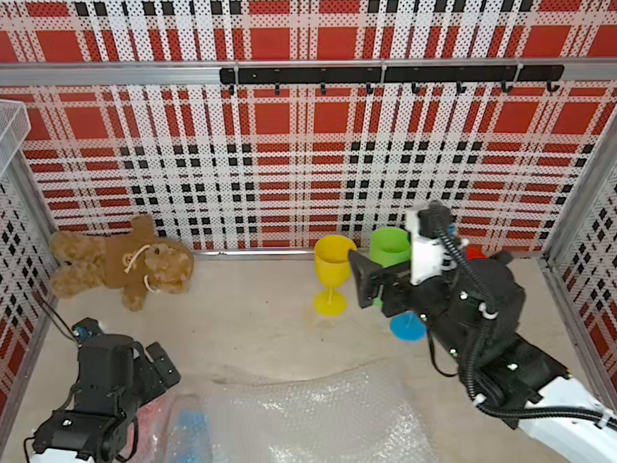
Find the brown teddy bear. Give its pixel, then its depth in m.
(136, 263), 1.115 m
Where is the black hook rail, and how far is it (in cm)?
(415, 75), 90.1 cm
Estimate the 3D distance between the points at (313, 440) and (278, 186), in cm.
55.7
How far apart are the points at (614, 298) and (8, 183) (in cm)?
125.6
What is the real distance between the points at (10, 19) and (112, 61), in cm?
16.6
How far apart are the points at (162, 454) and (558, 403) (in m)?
0.61
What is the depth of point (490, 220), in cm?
122.3
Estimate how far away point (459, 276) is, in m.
0.53
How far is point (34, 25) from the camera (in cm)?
86.2
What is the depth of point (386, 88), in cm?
96.6
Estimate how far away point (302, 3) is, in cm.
84.2
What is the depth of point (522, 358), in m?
0.55
